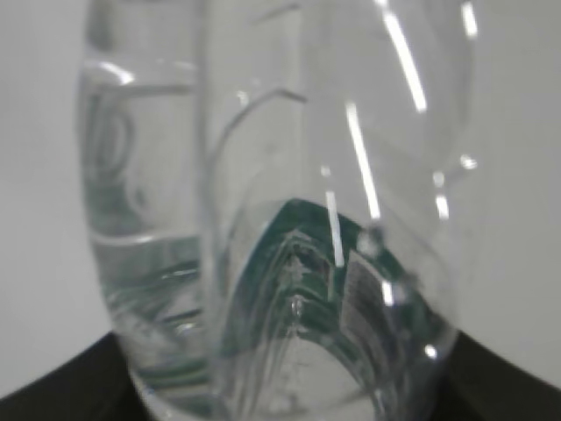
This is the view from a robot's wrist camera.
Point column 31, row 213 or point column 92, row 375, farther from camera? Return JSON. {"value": "point column 31, row 213"}
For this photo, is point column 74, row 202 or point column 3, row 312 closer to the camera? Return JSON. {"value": "point column 3, row 312"}
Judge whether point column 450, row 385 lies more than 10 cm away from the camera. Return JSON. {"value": false}
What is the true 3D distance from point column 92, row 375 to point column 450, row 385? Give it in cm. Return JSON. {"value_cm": 5.8}
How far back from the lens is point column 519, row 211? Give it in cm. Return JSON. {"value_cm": 29.9}
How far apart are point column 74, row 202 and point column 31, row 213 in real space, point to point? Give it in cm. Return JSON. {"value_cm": 4.7}
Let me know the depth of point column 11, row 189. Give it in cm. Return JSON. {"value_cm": 30.8}
